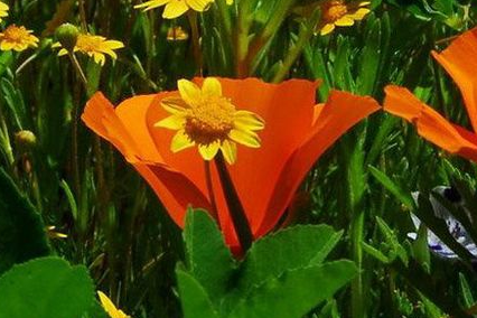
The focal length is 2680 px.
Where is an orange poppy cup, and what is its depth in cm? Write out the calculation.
Pixel: (249, 167)
Endpoints: (97, 136), (380, 106)
Size in pixels = sqrt((380 - 97)^2 + (136 - 106)^2) = 285 px
Actual size: about 5.3 cm
Distance from the camera = focal length * actual size / size in pixels = 2680 * 5.3 / 285 = 49.8 cm
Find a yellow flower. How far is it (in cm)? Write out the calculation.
Pixel: (208, 121)
Endpoints: (164, 102), (260, 143)
Size in pixels = sqrt((260 - 164)^2 + (143 - 102)^2) = 104 px
Actual size: about 1.9 cm
Distance from the camera = focal length * actual size / size in pixels = 2680 * 1.9 / 104 = 49.0 cm
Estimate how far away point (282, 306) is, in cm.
44.2
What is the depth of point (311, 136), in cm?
48.5
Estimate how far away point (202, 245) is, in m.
0.456
